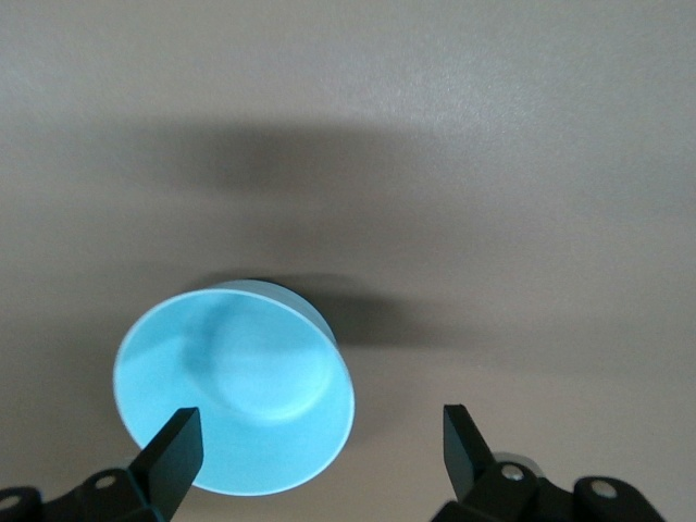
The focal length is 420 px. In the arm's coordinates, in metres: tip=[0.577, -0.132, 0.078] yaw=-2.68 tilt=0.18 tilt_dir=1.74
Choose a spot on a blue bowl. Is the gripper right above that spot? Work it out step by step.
Blue bowl: at (240, 350)
Spot straight below the gripper: (335, 338)
Gap right in the picture ≈ -0.059 m
Gap up in the picture ≈ -0.018 m
Picture right, in the arm's axes = (cos(yaw), sin(yaw)) = (cos(-2.68), sin(-2.68)) = (-0.895, -0.445)
Picture up, in the arm's axes = (-sin(yaw), cos(yaw)) = (0.445, -0.895)
Move = gap right * picture right + gap up * picture up = -0.059 * (-0.895, -0.445) + (-0.018) * (0.445, -0.895) = (0.045, 0.042) m
Goal = tip + move = (0.577, -0.132) + (0.045, 0.042) = (0.622, -0.090) m
Length of the move = sqrt(0.045^2 + 0.042^2) = 0.062 m
Lined up (within 0.02 m)? 0.062 >= 0.02, so no
